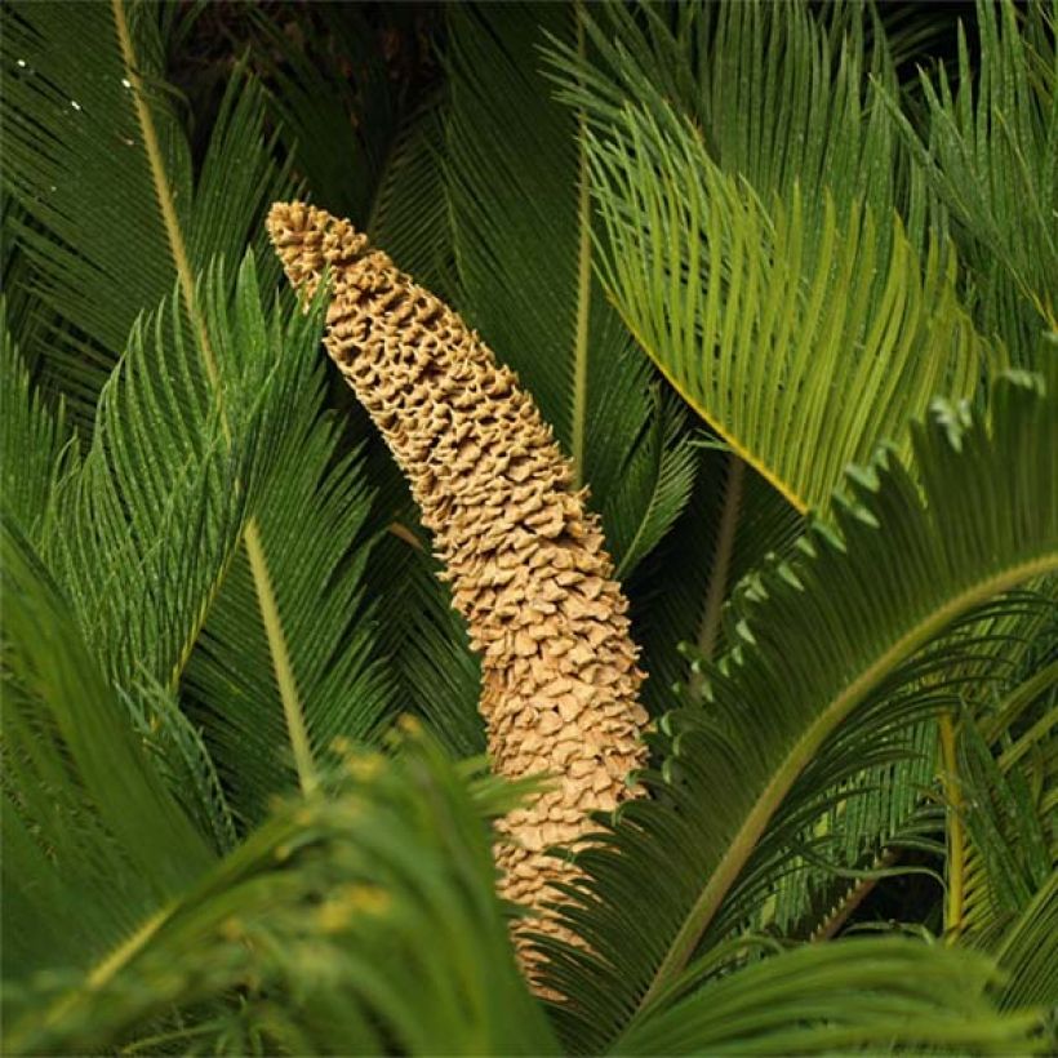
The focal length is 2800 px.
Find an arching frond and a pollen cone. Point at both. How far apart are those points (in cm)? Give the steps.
Arching frond: at (172, 476), depth ≈ 168.2 cm
Pollen cone: at (490, 543), depth ≈ 171.8 cm
Gap across the image ≈ 19.5 cm
Depth gap = 171.8 − 168.2 = 3.6 cm
Straight-line distance = √(gap across the image² + depth gap²) = √(19.5² + 3.6²) = 19.8 cm
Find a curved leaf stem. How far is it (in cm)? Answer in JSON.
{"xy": [954, 828], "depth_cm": 161.9}
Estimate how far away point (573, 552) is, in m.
1.716
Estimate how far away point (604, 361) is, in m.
2.005
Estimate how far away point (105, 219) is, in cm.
206.2
